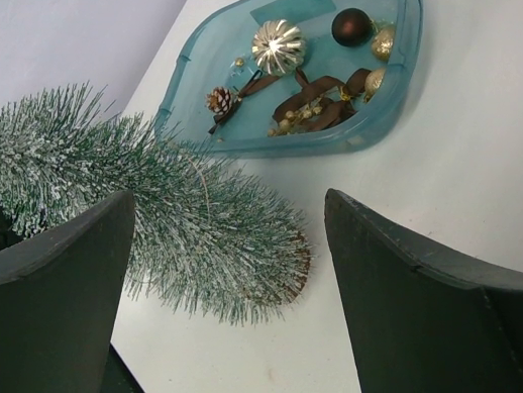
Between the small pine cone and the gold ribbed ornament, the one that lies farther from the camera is the small pine cone.
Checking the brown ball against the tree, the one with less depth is the tree.
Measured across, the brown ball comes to 48 mm.
